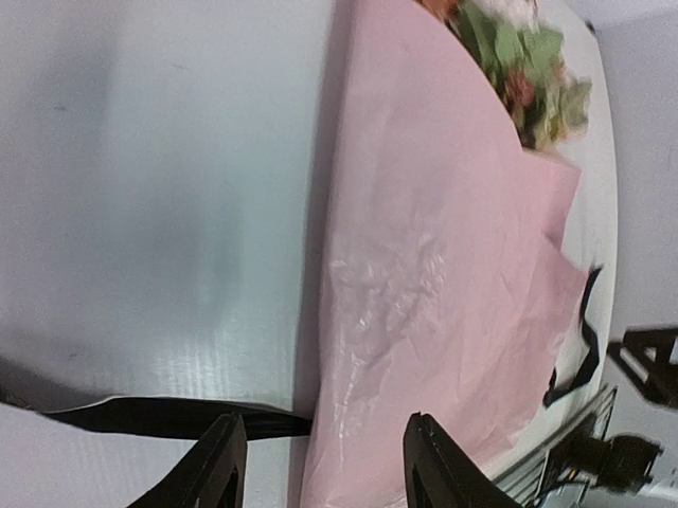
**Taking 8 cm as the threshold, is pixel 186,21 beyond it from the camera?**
yes

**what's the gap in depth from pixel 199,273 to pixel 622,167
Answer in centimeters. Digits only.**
34.4

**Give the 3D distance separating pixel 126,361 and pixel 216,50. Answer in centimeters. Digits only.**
16.1

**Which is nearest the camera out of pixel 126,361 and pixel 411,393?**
pixel 126,361

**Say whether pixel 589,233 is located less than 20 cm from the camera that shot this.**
no

